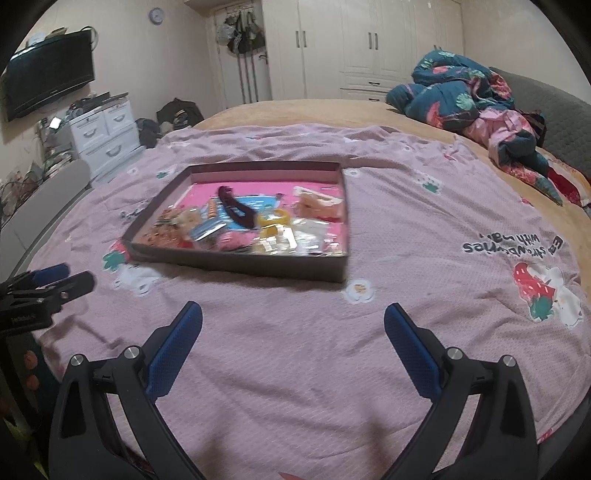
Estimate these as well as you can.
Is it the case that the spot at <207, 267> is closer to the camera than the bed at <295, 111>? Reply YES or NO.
YES
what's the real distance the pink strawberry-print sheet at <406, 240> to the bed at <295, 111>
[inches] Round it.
I get 41 in.
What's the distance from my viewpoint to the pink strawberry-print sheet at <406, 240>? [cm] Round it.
Approximately 27 cm.
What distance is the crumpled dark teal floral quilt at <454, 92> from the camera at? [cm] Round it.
Around 71 cm.
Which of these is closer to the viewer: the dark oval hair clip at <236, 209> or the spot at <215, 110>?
The dark oval hair clip at <236, 209> is nearer the lens.
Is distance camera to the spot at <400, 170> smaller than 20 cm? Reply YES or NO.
NO
